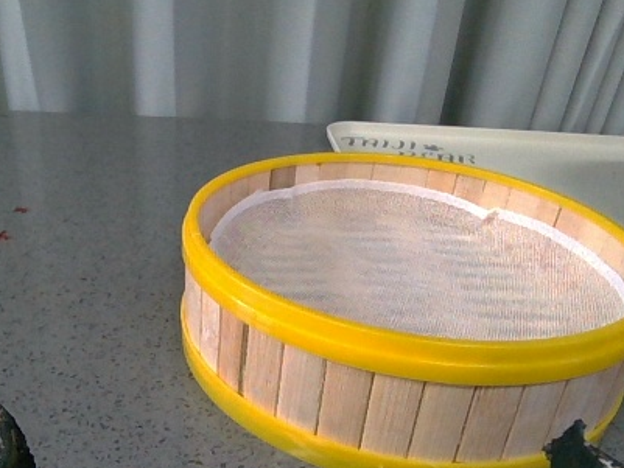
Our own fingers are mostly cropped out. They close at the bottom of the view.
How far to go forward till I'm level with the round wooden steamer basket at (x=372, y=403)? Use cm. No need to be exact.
About 10 centimeters.

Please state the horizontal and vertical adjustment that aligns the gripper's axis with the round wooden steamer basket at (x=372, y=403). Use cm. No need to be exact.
4 centimeters right, 7 centimeters down.

